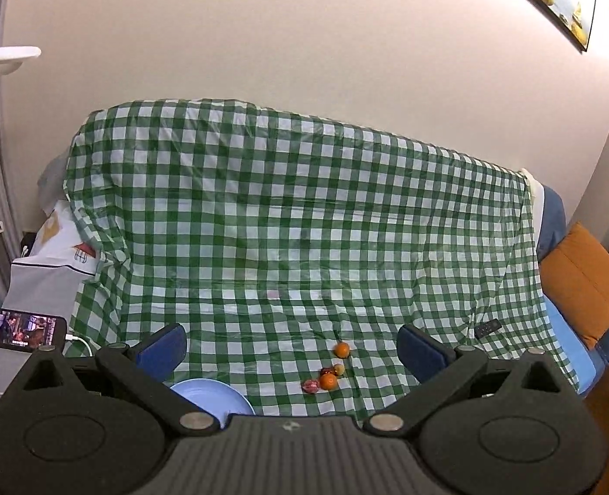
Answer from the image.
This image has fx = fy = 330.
Camera distance of point (331, 401)? Answer in a sentence. Point (331, 401) sits about 64cm away.
Determine whether point (249, 386) is located at a distance greater than 140cm from the camera. Yes or no? No.
Point (481, 359) — depth? Tell me briefly. 8cm, roughly.
How much distance lies between point (88, 274) and point (384, 341), point to point? Answer in a sentence. I'd say 74cm.
please estimate depth for point (305, 311)
Tell me briefly. Roughly 84cm.
